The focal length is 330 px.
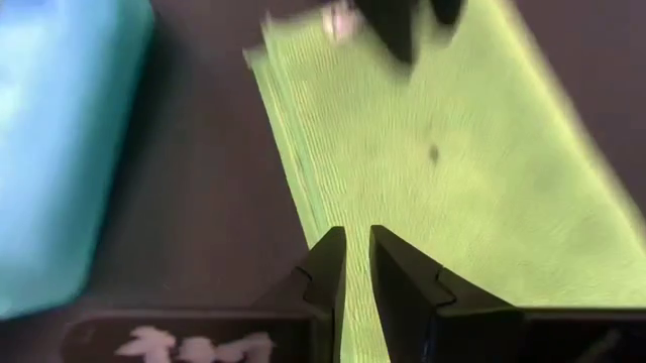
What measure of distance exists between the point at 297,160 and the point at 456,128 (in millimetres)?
97

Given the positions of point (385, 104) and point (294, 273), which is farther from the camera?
point (385, 104)

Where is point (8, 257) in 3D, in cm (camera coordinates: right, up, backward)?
(-17.3, -4.1, -17.8)

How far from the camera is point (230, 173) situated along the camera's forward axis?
21.3 cm

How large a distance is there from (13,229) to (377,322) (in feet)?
0.687

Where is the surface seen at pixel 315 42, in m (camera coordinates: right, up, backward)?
(-0.006, 0.098, -0.226)

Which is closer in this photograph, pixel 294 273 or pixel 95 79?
pixel 294 273

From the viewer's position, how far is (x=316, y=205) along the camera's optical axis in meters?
0.196

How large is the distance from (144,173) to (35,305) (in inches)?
3.77

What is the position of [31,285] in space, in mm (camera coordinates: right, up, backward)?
(-164, -58, -182)

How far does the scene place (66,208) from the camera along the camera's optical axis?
0.636 feet

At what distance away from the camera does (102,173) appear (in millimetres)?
215

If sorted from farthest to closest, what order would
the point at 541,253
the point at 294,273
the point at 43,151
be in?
the point at 43,151 → the point at 541,253 → the point at 294,273

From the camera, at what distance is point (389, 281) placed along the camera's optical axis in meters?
0.081

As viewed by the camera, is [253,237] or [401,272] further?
[253,237]

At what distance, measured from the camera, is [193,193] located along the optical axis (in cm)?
21.4

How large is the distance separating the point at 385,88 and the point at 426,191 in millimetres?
71

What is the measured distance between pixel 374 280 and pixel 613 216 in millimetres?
146

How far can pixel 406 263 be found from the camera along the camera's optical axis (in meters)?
0.076

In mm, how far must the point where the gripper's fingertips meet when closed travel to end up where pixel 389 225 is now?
79

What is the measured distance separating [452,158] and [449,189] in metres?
0.018

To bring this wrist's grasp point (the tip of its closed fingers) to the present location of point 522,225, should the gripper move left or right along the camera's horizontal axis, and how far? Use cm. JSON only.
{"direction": "right", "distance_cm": 9.1}

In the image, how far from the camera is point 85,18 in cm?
21.1

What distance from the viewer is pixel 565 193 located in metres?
0.171

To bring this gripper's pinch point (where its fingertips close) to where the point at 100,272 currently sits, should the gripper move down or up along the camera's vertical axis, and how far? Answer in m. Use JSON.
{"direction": "down", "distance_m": 0.040}

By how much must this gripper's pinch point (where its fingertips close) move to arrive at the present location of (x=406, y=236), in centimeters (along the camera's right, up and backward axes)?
(3.5, -1.1, -7.1)

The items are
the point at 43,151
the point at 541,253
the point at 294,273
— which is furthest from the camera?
the point at 43,151
